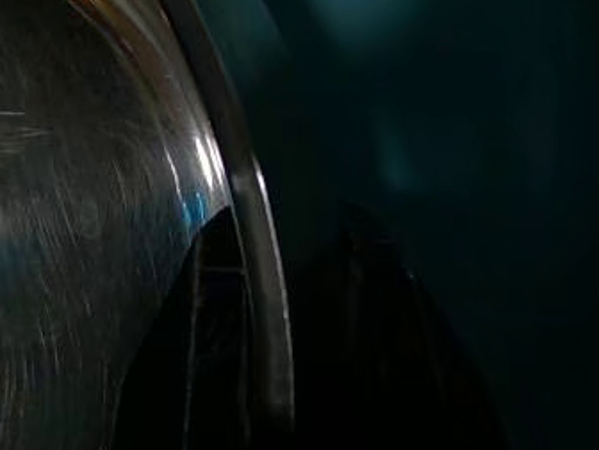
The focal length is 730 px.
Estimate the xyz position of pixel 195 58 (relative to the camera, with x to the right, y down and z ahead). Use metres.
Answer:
(-0.010, -0.016, 0.070)

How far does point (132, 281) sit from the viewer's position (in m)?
0.123

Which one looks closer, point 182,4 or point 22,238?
point 182,4

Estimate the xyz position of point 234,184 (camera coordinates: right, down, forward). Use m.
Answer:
(-0.007, -0.004, 0.074)

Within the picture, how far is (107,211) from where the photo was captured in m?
0.123

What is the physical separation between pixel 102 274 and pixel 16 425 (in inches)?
1.37

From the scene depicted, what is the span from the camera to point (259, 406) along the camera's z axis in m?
0.077

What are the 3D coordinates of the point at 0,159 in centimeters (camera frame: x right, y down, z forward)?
(-5.4, -1.2, 12.8)

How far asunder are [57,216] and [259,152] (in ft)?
0.216

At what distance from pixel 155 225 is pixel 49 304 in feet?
0.087

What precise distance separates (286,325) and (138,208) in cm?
5.3

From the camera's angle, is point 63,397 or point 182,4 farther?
point 63,397

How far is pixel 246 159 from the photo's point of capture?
0.238ft

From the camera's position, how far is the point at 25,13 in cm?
12.2

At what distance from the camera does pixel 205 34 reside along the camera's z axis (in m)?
0.068

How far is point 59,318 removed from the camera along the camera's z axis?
12.9 cm

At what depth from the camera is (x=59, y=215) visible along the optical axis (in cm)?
12.6

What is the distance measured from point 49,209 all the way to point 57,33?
0.102 feet

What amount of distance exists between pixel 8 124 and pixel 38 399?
0.050 metres

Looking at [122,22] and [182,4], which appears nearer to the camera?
[182,4]

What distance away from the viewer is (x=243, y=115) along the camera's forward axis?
71 millimetres
